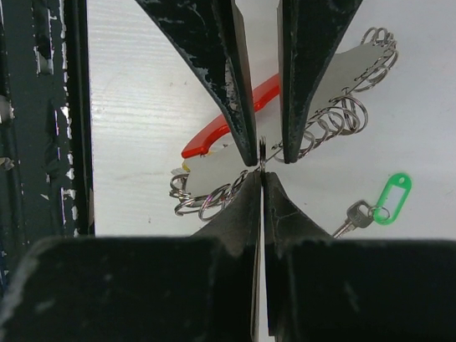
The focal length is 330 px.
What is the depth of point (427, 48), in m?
0.245
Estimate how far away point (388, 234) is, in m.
0.289
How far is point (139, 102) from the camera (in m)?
0.239
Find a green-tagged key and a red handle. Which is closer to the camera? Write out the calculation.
Green-tagged key: at (393, 197), depth ≈ 27.8 cm
Red handle: at (266, 91), depth ≈ 23.8 cm
Compare the depths: 23.8 < 27.8
Closer: red handle
